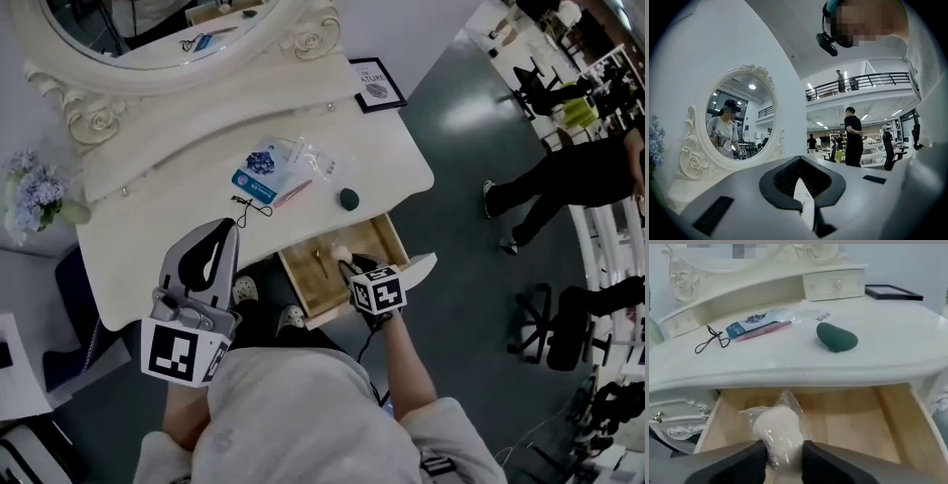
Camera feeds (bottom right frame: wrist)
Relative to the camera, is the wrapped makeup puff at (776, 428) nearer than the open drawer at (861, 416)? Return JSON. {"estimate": true}
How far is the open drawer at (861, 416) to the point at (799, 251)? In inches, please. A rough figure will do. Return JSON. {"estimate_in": 19}
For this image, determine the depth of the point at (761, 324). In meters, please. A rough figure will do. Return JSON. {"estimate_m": 0.28}
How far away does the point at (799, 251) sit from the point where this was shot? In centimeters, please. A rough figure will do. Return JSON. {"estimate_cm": 38}
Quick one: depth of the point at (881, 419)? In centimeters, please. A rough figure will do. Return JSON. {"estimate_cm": 21}
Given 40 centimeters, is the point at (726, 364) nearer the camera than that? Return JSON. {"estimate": true}
